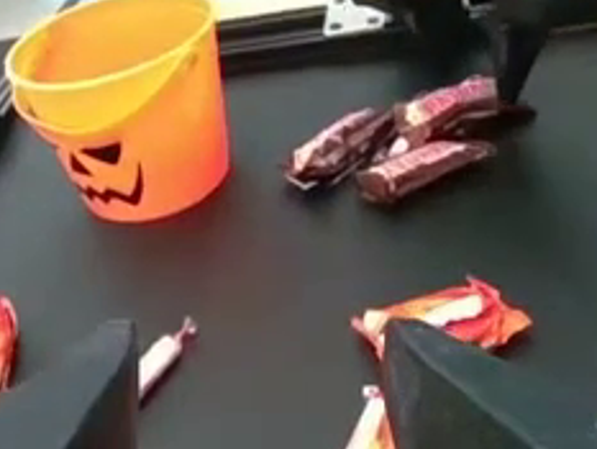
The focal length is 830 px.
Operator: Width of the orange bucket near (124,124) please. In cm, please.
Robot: It's about 12.4 cm across.
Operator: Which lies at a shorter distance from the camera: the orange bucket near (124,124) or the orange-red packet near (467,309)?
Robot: The orange-red packet is closest.
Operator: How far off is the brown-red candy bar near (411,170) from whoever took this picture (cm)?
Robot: The depth is 50.8 cm.
